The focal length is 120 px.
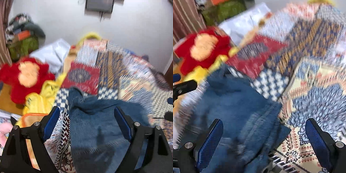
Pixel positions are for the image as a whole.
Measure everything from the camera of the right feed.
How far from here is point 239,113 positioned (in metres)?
0.177

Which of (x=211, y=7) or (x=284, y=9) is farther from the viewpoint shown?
(x=211, y=7)

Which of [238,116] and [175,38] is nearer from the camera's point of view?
[238,116]

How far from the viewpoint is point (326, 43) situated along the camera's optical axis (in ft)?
1.091

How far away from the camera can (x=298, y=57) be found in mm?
312

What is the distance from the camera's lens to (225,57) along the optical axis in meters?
0.509

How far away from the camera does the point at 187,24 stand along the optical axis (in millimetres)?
1273

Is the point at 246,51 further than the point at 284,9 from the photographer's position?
No

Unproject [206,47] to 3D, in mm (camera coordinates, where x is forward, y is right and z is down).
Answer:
(501, -245, -180)

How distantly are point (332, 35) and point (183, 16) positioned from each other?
1.704 meters

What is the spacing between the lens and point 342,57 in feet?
0.821

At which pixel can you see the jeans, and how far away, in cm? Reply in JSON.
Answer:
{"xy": [233, 111], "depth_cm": 18.6}

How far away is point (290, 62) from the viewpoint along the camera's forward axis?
0.313 m

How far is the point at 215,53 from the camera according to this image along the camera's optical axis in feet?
1.681

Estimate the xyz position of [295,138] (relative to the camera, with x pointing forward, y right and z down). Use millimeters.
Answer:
(208, 68, 98)

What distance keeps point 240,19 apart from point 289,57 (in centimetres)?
61.0

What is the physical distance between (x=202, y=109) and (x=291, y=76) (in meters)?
0.223
